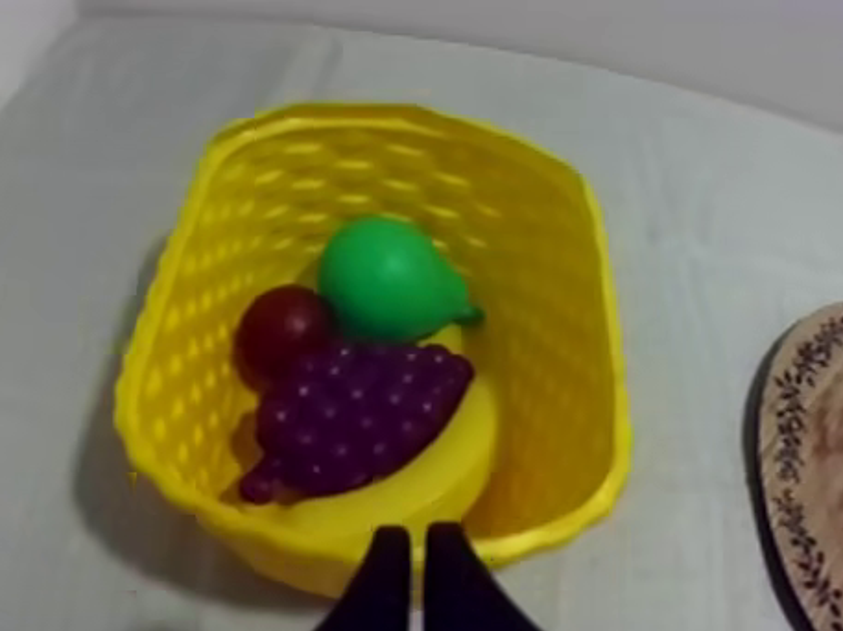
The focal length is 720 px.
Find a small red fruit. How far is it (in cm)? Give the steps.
Location: (288, 318)
Edges: (240, 356), (324, 299)
Span in the image = √((324 − 240)² + (356 − 299)²) = 102 px
Actual span ≈ 5.0 cm
Distance = focal length × actual span / span in the image = 720 × 5.0 / 102 = 35.3 cm
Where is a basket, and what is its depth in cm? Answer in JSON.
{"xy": [318, 165], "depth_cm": 35.9}
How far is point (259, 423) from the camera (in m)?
0.31
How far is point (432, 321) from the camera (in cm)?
36.3
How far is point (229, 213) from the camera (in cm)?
33.1
